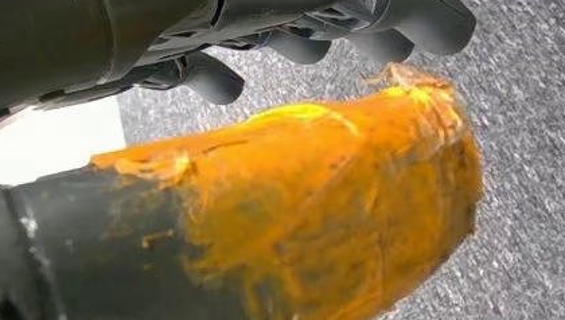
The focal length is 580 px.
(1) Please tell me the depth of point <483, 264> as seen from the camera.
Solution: 68.0 centimeters.
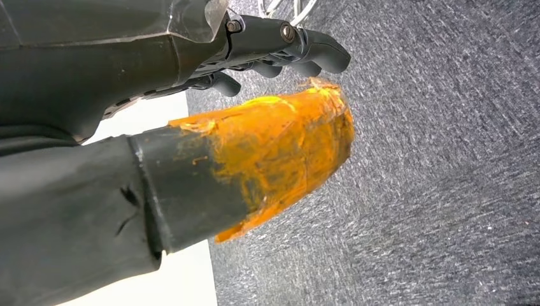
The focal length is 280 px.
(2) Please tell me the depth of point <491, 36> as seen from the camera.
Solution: 47.8 centimeters.
